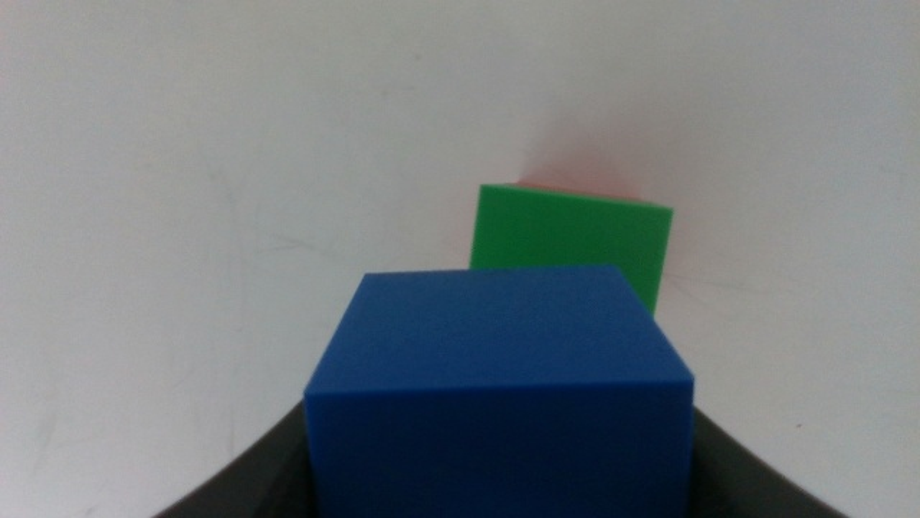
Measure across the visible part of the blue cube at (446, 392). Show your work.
Physical span ≈ 5.4 cm
Endpoints: (305, 392), (692, 392)
Span in pixels = 692 - 305 = 387 px
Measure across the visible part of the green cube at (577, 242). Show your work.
Physical span ≈ 5.3 cm
Endpoints: (476, 222), (662, 259)
Span in pixels = sqrt((662 - 476)^2 + (259 - 222)^2) = 190 px
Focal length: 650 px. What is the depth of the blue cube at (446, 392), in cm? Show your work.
Depth = focal length * physical span / span in pixels = 650 * 5.4 / 387 = 9.1 cm
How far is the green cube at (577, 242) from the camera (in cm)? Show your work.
Depth = focal length * physical span / span in pixels = 650 * 5.3 / 190 = 18.1 cm
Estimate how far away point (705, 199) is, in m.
0.256
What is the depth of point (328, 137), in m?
0.258
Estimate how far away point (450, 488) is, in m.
0.092
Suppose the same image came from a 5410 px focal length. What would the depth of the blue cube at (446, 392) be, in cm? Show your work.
Depth = focal length * physical span / span in pixels = 5410 * 5.4 / 387 = 75.5 cm
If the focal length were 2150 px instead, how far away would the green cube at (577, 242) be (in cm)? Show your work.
Depth = focal length * physical span / span in pixels = 2150 * 5.3 / 190 = 60.0 cm
